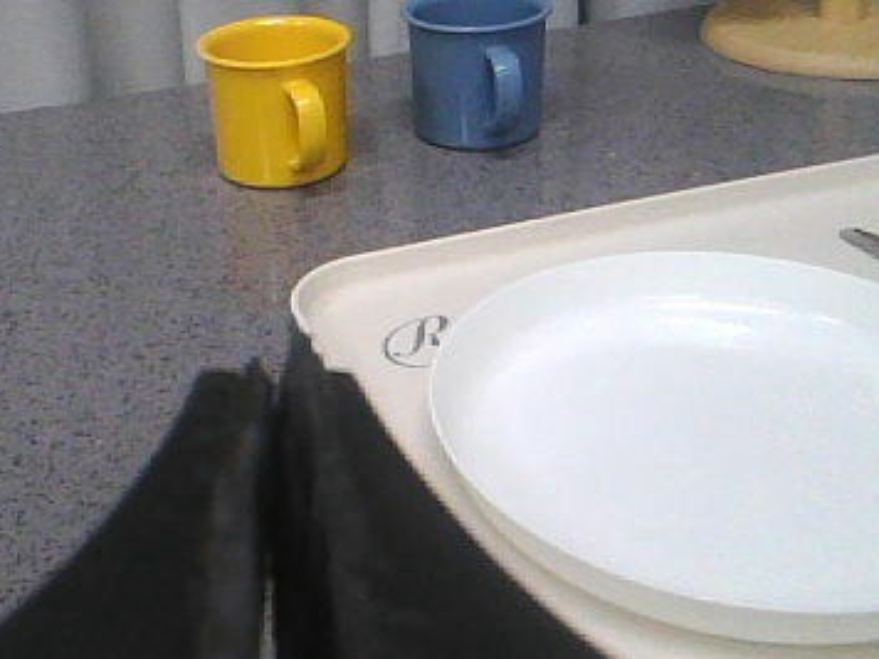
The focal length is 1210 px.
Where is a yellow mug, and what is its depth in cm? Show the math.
Pixel: (275, 65)
Edge pixels: (211, 101), (346, 101)
Apparent span = 346 − 211 = 135 px
True span ≈ 6.8 cm
Distance from the camera = focal length × true span / apparent span = 1210 × 6.8 / 135 = 60.9 cm
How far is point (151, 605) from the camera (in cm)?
7.5
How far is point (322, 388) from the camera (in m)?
0.11
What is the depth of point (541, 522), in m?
0.36
